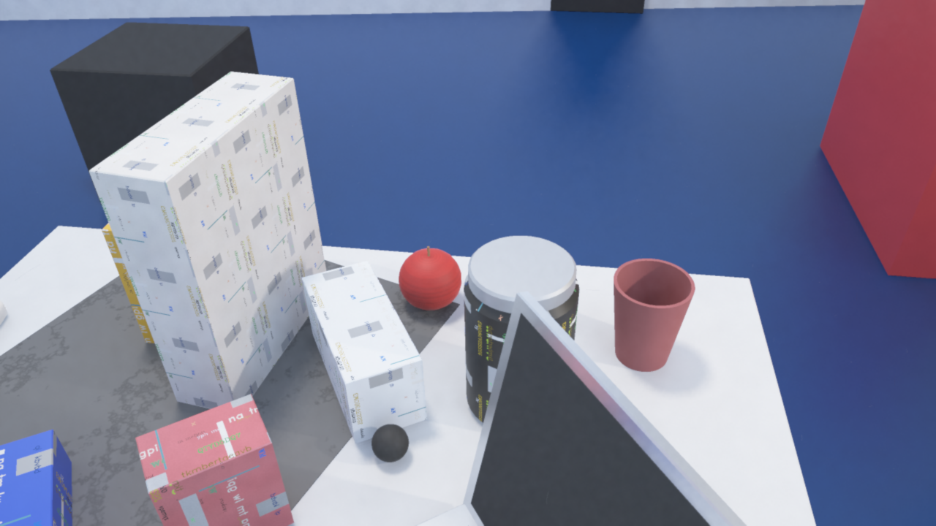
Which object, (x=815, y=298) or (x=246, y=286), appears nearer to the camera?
(x=246, y=286)

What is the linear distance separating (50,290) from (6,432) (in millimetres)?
195

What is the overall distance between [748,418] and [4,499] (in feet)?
1.825

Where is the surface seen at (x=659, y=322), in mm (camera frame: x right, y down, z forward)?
(157, 49, 580)

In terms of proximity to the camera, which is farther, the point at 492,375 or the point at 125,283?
the point at 125,283

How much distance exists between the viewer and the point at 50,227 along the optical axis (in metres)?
1.918

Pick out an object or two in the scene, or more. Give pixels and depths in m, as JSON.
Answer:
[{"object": "ball", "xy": [390, 443], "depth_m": 0.535}, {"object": "box", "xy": [365, 350], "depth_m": 0.552}]

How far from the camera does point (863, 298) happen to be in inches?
64.06

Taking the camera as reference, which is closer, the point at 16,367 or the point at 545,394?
the point at 545,394

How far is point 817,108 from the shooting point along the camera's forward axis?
244.1cm

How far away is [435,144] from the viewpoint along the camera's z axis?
2.272 metres

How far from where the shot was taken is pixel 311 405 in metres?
0.599

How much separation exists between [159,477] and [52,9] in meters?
3.637

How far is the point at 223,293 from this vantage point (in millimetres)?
540

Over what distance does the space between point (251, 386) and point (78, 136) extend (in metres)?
1.583

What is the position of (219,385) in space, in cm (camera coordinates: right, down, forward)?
(-20.2, 9.9, 57.3)

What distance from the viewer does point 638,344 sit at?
604mm

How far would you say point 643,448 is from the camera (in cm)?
33.4
